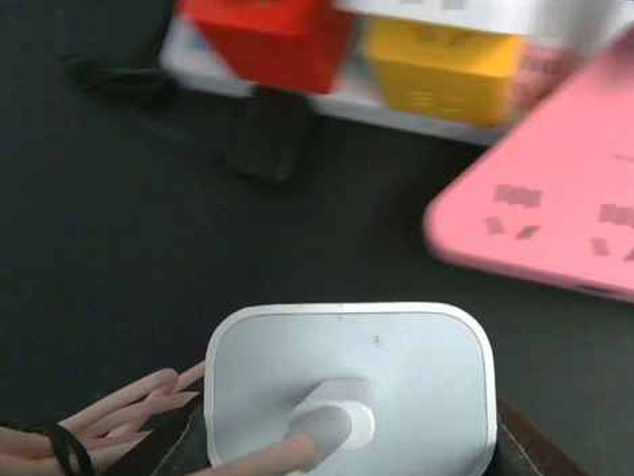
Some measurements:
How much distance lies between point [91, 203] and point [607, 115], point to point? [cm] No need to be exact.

29 centimeters

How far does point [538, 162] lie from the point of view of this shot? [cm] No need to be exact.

22 centimeters

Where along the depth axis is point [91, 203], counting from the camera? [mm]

331 millimeters

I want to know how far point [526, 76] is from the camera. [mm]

253 millimeters

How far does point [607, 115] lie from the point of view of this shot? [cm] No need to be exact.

21 centimeters

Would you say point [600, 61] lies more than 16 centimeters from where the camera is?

yes

